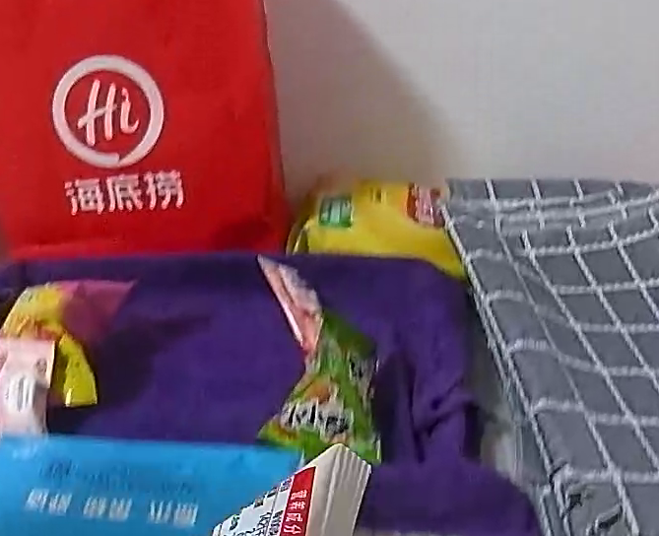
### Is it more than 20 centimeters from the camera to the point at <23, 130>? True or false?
true

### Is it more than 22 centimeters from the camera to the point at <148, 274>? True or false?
true

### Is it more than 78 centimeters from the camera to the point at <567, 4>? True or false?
false

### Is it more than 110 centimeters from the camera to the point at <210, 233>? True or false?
false

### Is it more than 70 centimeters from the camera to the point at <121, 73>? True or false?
false

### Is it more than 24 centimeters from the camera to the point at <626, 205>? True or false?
true

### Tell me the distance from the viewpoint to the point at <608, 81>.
50.3 centimeters

